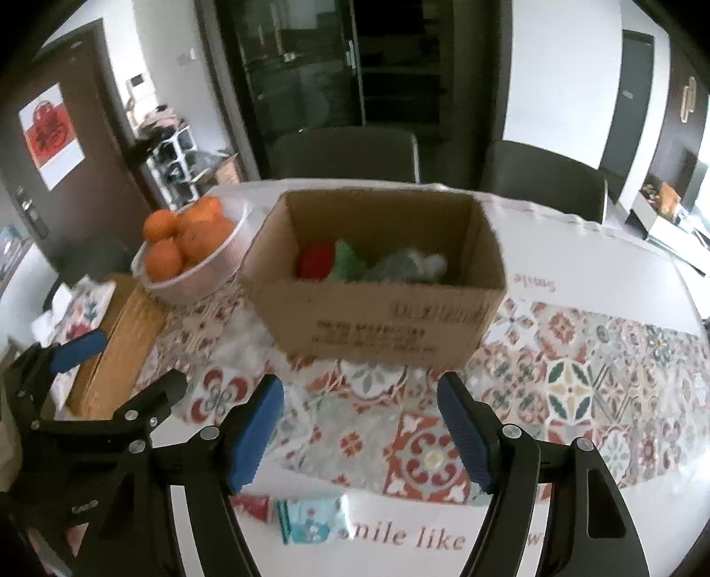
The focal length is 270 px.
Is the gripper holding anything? No, the gripper fingers look empty.
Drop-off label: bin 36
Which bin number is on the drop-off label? Bin 36
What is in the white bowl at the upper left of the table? Orange fruits
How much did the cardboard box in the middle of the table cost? Can't tell from the photo.
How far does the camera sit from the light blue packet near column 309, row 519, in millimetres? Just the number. 206
